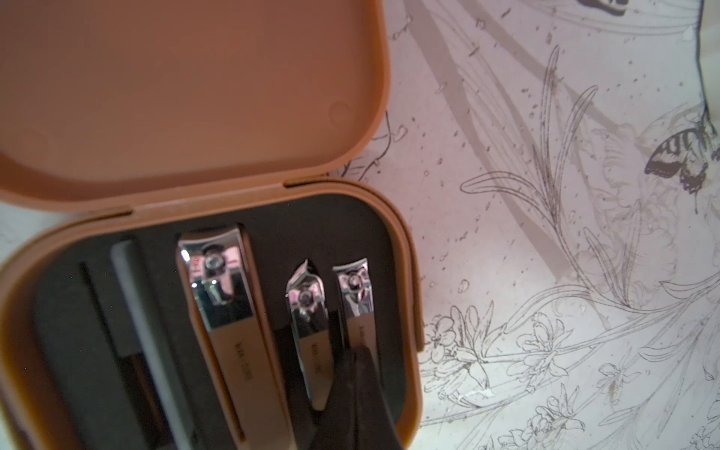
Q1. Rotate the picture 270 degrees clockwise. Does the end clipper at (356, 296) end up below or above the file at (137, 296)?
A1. Above.

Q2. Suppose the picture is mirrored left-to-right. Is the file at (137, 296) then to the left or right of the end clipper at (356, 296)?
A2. Right.

